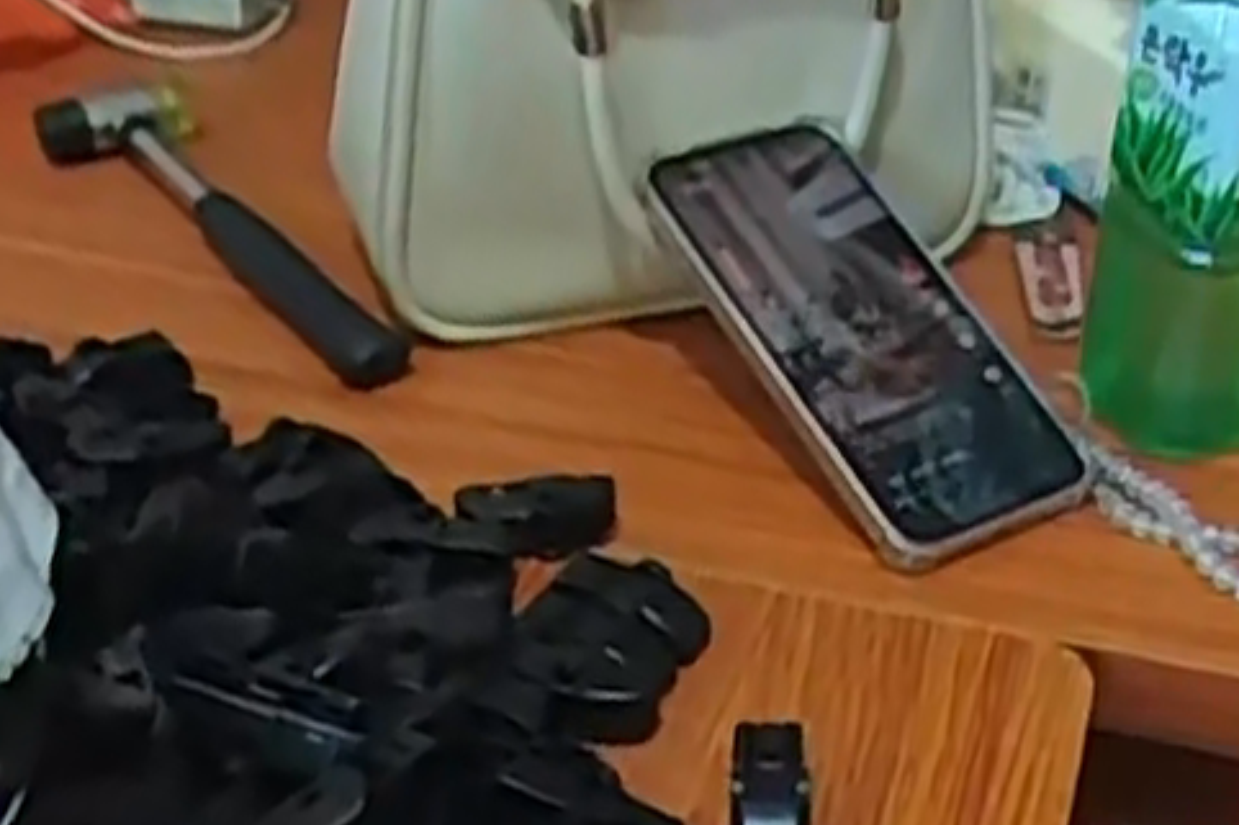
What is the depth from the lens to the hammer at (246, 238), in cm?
68.0
